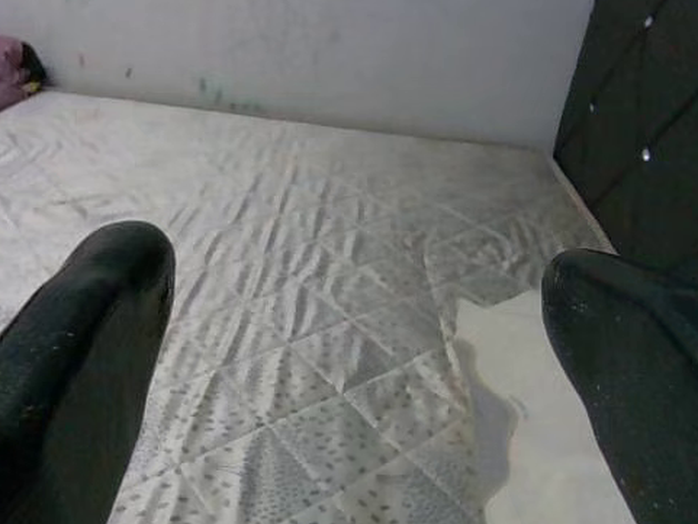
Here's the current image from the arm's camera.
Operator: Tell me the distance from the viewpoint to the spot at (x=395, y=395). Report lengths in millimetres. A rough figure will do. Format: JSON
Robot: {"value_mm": 669}
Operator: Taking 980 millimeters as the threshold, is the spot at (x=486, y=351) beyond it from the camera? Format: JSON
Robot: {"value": false}
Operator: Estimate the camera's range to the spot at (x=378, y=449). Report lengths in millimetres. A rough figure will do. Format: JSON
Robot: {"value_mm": 604}
